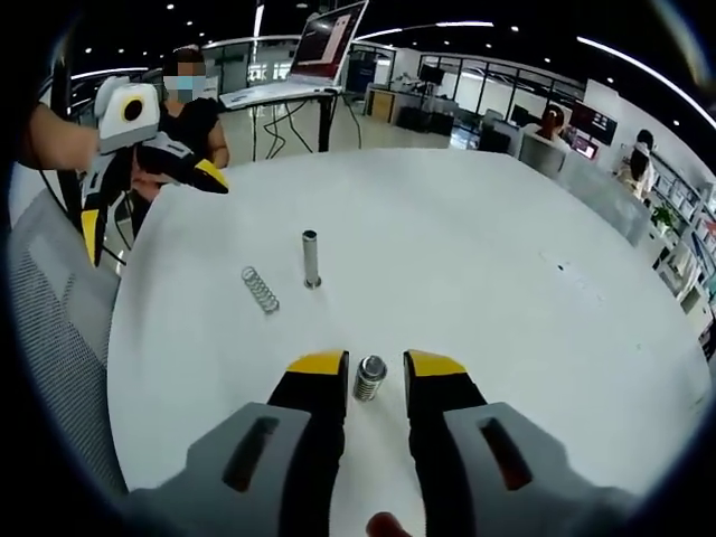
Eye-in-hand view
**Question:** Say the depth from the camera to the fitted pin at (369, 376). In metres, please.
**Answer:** 0.117

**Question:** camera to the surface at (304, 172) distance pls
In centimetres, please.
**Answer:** 44.2

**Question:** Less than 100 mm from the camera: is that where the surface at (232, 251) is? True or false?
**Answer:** false

